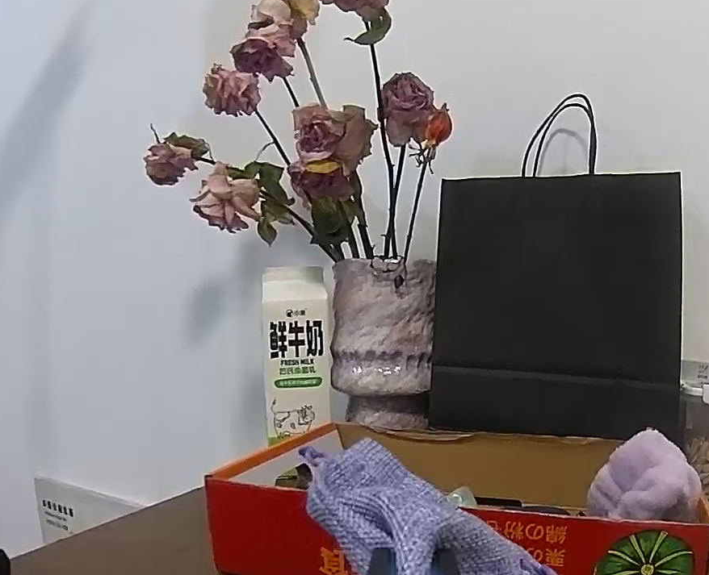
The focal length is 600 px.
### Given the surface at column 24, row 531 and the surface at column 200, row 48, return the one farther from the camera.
I'd go with the surface at column 24, row 531.

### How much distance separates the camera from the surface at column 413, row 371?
62.7cm, roughly.

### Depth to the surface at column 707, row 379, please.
48.8cm or so.

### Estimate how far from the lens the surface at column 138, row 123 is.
Maybe 102.8cm.

